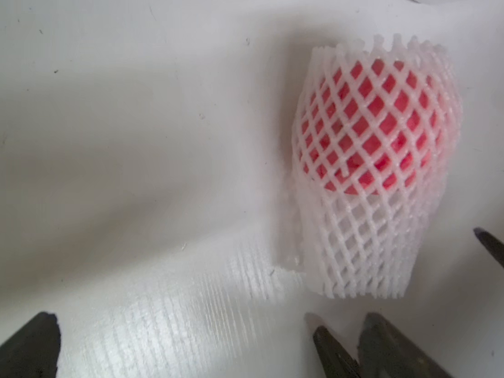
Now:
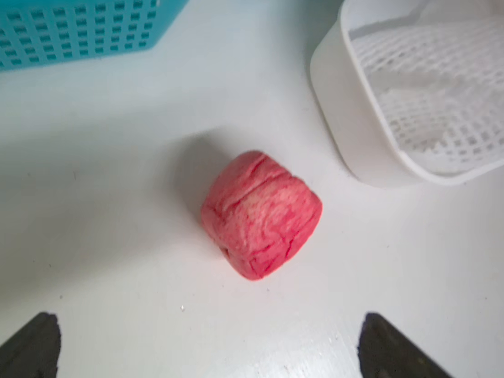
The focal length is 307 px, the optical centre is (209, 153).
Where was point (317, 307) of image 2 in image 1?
hidden
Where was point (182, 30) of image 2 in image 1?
out of view
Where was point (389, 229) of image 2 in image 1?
hidden
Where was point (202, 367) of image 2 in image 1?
[220, 181]
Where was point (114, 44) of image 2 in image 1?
out of view
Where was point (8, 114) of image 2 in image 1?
out of view
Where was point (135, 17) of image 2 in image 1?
out of view
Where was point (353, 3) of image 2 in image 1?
out of view
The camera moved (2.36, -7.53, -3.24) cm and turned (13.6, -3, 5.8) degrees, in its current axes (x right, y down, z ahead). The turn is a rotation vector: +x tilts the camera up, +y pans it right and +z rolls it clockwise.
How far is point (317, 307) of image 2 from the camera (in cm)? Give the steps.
Same point in image 1: hidden, so can't triangulate
Estimated depth ≈ 23.1 cm
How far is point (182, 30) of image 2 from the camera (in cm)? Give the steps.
Same point in image 1: out of view, so can't triangulate
Estimated depth ≈ 26.6 cm
